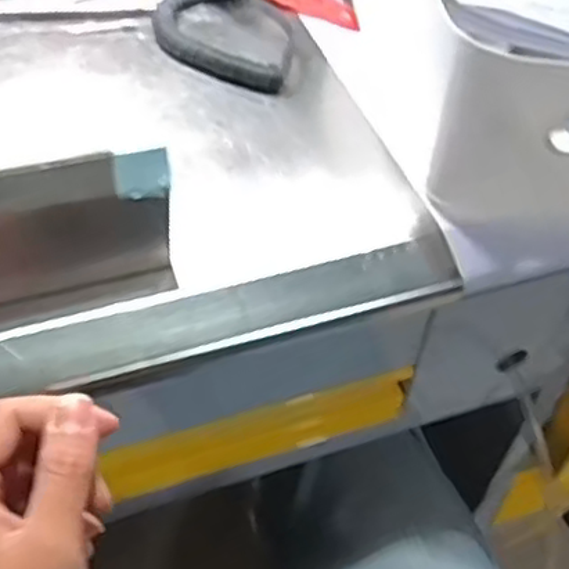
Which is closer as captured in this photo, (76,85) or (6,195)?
(6,195)

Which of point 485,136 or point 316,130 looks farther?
point 316,130

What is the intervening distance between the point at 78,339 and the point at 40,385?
0.03 meters

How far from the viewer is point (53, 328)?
41.8 centimetres

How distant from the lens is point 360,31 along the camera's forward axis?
588mm

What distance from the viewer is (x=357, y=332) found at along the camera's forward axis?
0.70m

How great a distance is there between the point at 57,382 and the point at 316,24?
332 millimetres

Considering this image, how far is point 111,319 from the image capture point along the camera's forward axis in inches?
16.76

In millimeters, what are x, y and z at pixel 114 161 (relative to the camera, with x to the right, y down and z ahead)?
(-78, -56, 390)

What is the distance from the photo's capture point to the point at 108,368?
0.43 metres

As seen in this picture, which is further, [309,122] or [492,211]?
[309,122]

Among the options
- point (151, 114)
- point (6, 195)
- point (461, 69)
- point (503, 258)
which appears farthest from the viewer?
point (151, 114)

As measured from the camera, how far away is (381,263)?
0.47m

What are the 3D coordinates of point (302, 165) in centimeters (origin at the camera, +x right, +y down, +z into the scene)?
(1.1, -7.1, 51.2)

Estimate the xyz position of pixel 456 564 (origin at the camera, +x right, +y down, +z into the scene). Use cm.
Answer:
(12.4, 20.2, 60.9)

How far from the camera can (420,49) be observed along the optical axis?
1.787 feet

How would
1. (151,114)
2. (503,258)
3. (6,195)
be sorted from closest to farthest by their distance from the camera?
1. (6,195)
2. (503,258)
3. (151,114)

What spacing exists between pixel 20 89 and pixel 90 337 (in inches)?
7.89

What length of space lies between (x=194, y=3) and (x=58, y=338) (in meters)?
0.30

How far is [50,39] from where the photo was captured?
22.85 inches

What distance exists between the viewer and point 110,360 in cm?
42.6

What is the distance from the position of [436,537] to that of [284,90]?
0.34m

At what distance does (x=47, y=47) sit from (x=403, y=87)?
238 mm
